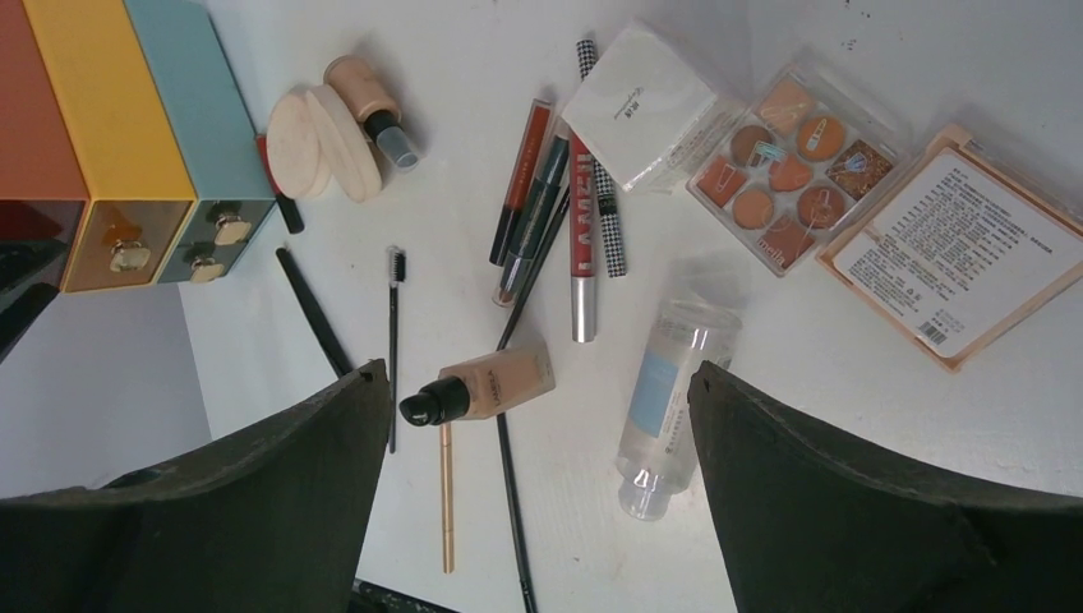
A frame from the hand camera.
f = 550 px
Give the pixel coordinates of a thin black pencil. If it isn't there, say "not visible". <514, 511>
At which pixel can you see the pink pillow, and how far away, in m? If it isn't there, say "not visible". not visible
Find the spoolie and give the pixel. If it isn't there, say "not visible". <393, 332>
